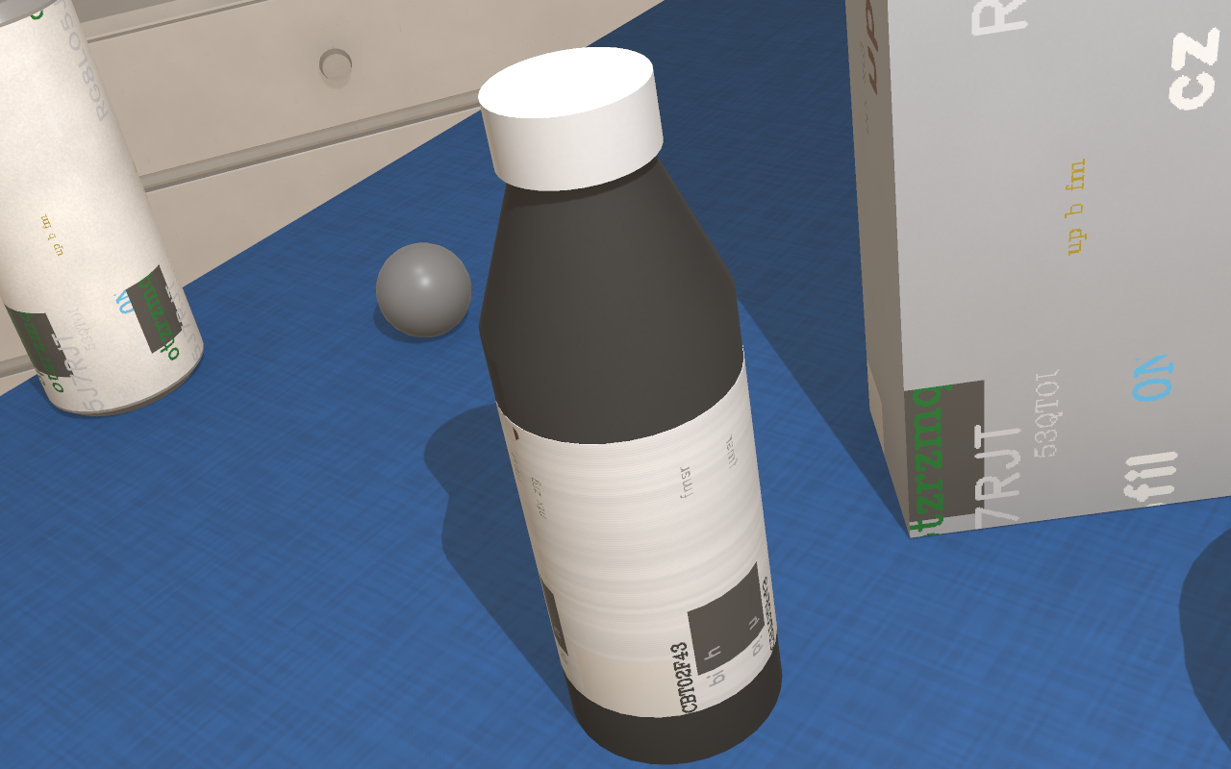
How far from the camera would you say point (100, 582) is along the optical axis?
371mm

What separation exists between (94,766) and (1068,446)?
9.48 inches

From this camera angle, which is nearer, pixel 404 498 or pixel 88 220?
pixel 404 498

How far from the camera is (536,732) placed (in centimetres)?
30.2

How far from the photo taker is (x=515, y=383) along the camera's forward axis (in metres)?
0.24

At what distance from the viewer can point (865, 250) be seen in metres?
0.34

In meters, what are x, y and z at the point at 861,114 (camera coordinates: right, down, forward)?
(0.057, -0.063, 0.316)

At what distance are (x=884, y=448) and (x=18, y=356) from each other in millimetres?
1065

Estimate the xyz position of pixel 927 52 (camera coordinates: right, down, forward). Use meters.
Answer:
(0.061, -0.065, 0.265)

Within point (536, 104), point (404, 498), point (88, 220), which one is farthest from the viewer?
point (88, 220)

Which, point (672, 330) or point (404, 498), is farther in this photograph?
point (404, 498)

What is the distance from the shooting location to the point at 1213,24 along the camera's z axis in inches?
10.36

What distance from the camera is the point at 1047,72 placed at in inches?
10.54

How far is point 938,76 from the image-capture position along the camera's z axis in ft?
0.88

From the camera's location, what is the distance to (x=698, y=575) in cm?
26.1

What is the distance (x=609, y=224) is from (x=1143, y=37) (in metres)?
0.12

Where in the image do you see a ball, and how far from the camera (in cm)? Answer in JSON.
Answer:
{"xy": [423, 289], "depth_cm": 43.2}

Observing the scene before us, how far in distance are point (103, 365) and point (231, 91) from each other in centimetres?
79.3
